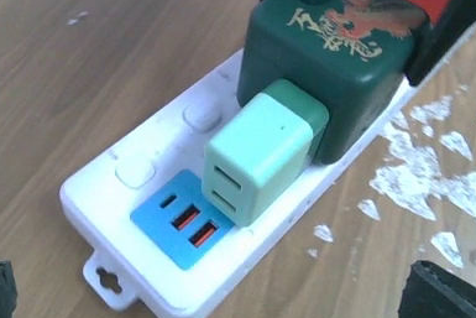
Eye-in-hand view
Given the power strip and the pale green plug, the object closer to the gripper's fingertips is the pale green plug.
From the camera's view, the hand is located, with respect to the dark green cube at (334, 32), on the left.
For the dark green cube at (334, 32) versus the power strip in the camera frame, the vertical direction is up.
